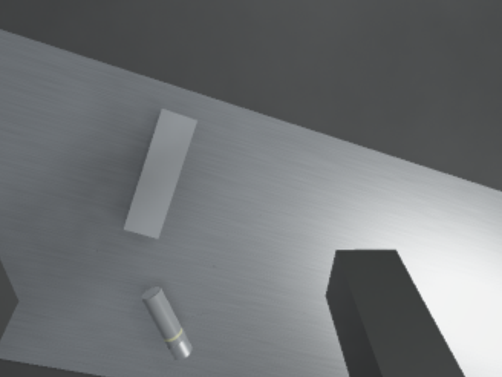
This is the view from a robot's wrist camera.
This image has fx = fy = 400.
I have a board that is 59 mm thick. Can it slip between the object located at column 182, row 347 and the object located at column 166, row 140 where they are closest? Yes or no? no
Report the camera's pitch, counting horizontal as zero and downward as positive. 72°
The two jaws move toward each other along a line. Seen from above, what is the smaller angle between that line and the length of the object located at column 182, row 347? 67°
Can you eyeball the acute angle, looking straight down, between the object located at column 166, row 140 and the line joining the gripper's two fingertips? 70°
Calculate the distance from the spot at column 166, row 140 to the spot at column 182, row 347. 137 mm
